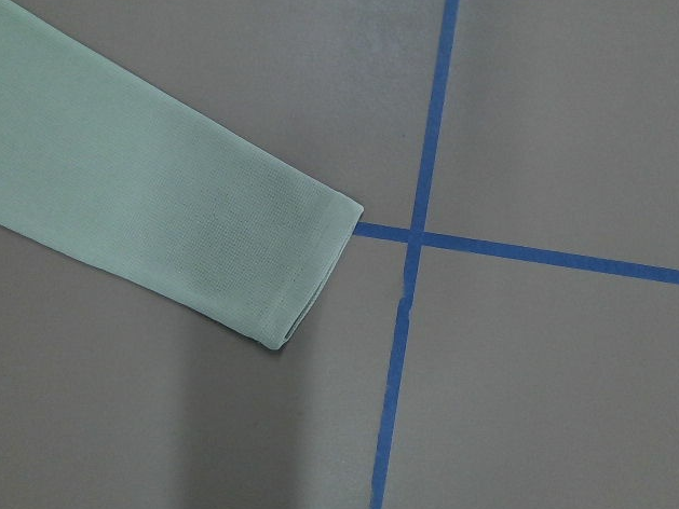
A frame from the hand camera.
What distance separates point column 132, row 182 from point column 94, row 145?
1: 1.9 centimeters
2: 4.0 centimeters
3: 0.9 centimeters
2
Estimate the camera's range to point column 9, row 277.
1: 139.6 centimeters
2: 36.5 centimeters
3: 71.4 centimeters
2
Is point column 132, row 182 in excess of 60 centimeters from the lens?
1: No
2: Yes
1
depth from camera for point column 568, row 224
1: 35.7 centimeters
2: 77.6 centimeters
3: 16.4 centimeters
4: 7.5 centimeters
1
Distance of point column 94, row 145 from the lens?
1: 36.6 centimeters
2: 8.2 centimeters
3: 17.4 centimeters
1
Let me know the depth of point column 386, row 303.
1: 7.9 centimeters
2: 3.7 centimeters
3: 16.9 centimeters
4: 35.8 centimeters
4
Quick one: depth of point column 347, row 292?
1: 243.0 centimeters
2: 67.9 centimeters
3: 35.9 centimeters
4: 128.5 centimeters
3
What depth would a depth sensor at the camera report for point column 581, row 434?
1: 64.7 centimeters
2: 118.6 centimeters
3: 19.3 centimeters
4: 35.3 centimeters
4
